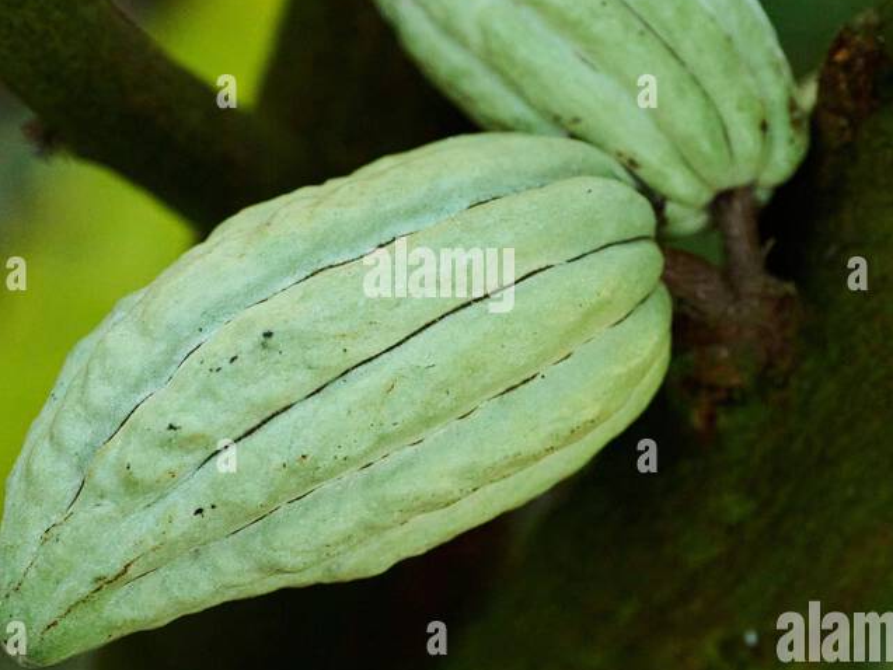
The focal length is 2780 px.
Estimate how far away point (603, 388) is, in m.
0.560
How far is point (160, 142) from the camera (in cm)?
59.7
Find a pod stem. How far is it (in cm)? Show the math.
Pixel: (732, 300)
Edges: (724, 192), (740, 386)
Apparent size = sqrt((740 - 724)^2 + (386 - 192)^2) = 195 px
Real size ≈ 4.1 cm
Depth = focal length * real size / apparent size = 2780 * 4.1 / 195 = 58.5 cm
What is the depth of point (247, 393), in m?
0.537
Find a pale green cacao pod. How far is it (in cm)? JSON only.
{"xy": [335, 386], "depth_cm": 53.9}
